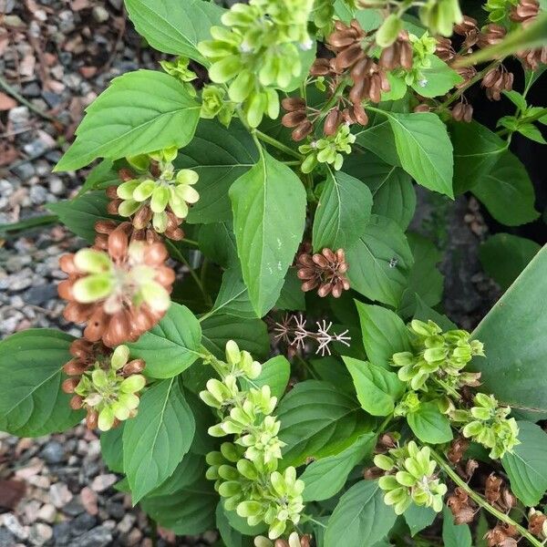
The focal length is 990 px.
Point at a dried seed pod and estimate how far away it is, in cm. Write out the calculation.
Position in the image: (324, 273)
Opposite edges: (297, 262), (348, 283)
Apparent size = √((348 − 297)² + (283 − 262)²) = 55 px
True size ≈ 2.3 cm
Depth = focal length × true size / apparent size = 990 × 2.3 / 55 = 41.4 cm
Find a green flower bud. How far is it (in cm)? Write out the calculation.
Position in the image: (92, 261)
Opposite edges: (74, 257), (111, 264)
Apparent size = √((111 − 74)² + (264 − 257)²) = 38 px
True size ≈ 1.0 cm
Depth = focal length × true size / apparent size = 990 × 1.0 / 38 = 26.1 cm
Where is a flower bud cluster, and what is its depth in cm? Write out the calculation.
Position in the image: (251, 448)
Opposite edges: (227, 345), (274, 538)
Apparent size = √((274 − 227)² + (538 − 345)²) = 199 px
True size ≈ 7.6 cm
Depth = focal length × true size / apparent size = 990 × 7.6 / 199 = 37.8 cm
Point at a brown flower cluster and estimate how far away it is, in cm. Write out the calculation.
Position in the image: (120, 292)
Opposite edges: (84, 336), (163, 245)
Apparent size = √((163 − 84)² + (336 − 245)²) = 121 px
True size ≈ 3.6 cm
Depth = focal length × true size / apparent size = 990 × 3.6 / 121 = 29.5 cm
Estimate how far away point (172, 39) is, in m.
0.372
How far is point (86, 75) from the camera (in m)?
0.615
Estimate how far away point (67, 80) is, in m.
0.610
